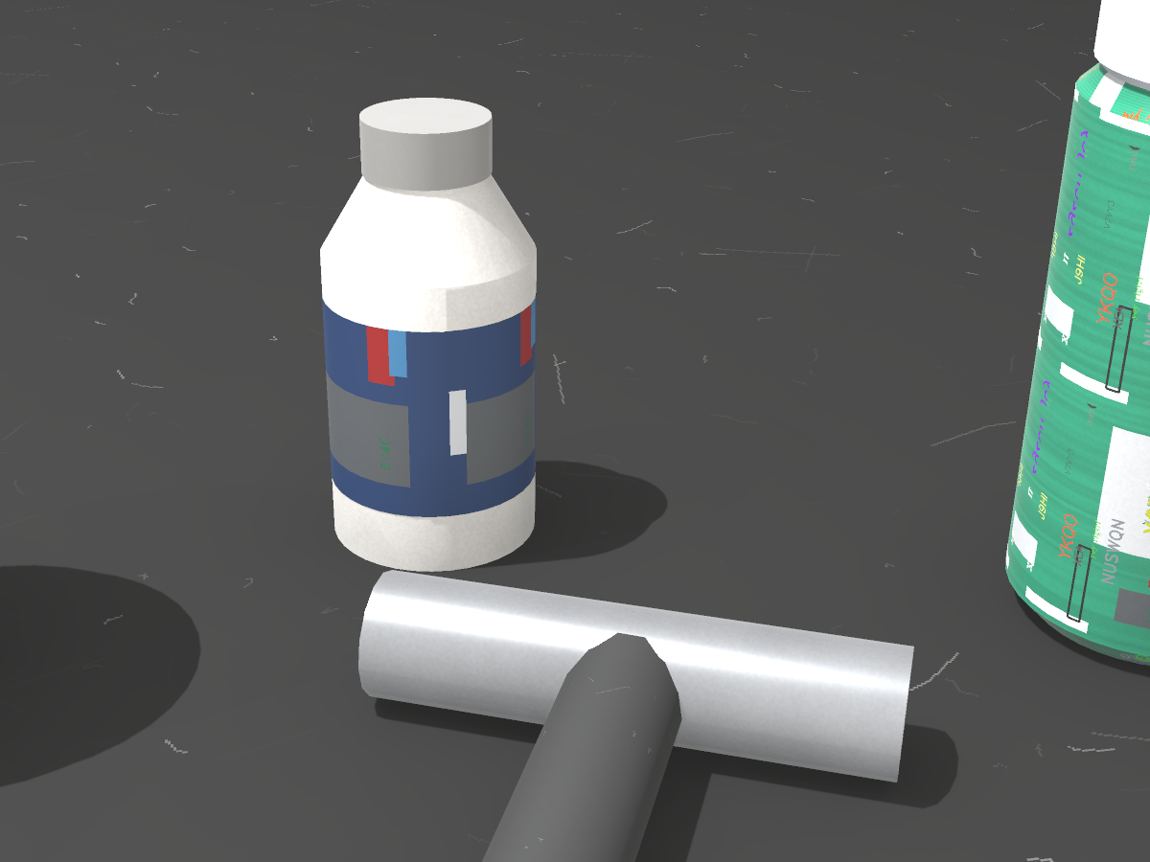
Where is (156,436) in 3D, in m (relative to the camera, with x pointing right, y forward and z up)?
(-0.116, 0.471, -0.001)

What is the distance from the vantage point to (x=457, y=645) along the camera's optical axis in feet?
1.12

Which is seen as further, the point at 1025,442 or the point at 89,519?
the point at 89,519

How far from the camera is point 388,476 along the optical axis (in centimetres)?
39.9

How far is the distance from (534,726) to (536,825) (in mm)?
68

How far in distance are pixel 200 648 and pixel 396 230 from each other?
0.337ft

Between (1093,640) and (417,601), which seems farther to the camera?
(1093,640)

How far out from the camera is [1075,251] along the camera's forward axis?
353 mm

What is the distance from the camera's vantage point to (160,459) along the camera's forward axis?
1.506 feet

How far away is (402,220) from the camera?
0.38 meters

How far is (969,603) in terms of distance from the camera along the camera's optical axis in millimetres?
399

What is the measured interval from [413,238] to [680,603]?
0.10 metres

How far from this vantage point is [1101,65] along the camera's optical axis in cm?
35.1

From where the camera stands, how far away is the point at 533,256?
39.5cm

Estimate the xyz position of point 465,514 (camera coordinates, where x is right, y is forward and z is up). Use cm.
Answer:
(-2.6, 40.3, -2.0)

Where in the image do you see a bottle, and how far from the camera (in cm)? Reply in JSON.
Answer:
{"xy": [430, 346], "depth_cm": 38.2}

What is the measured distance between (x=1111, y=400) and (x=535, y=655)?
13.0cm

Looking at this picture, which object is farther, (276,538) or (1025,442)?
(276,538)
